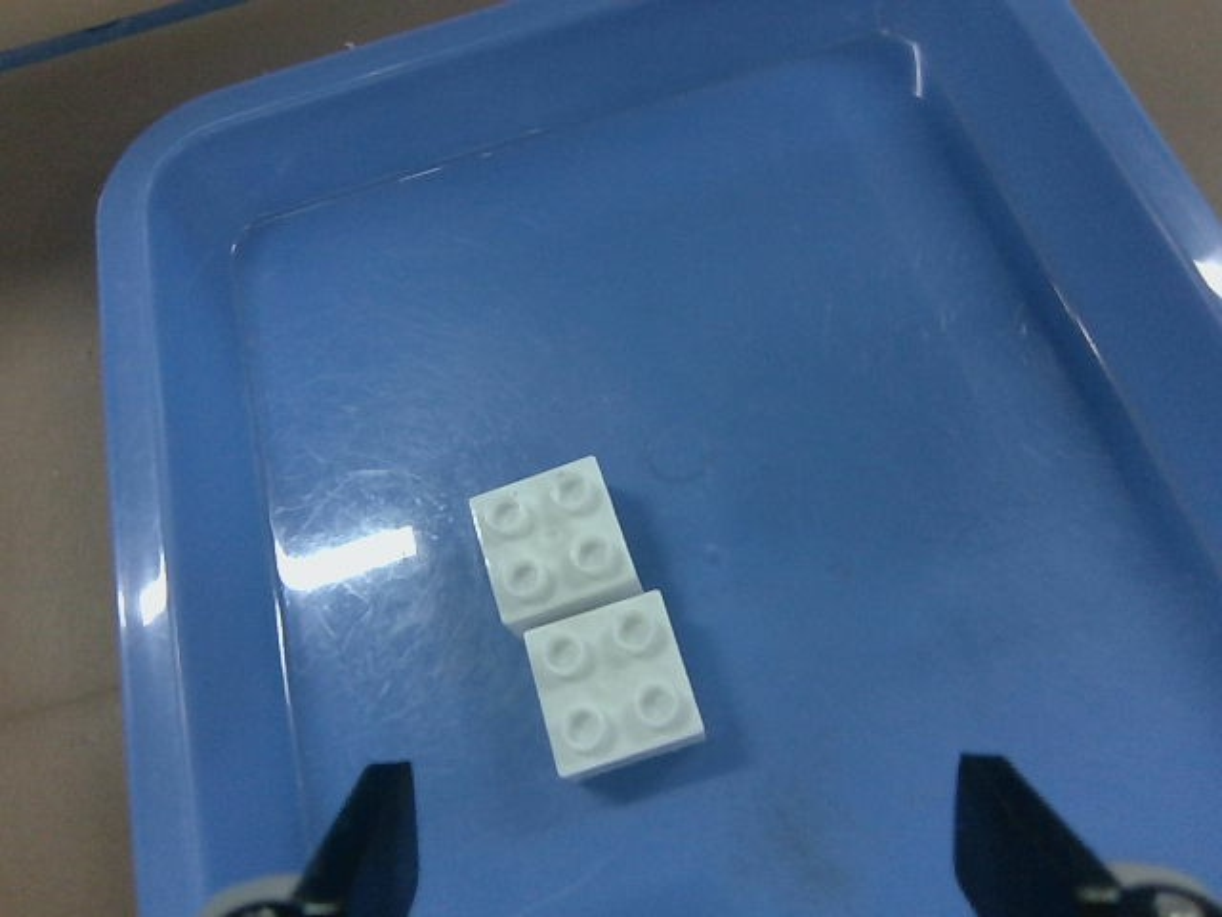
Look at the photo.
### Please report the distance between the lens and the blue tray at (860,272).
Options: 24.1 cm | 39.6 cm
24.1 cm

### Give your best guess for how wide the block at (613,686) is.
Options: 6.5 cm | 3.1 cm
3.1 cm

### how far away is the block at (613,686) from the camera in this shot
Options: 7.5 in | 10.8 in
7.5 in

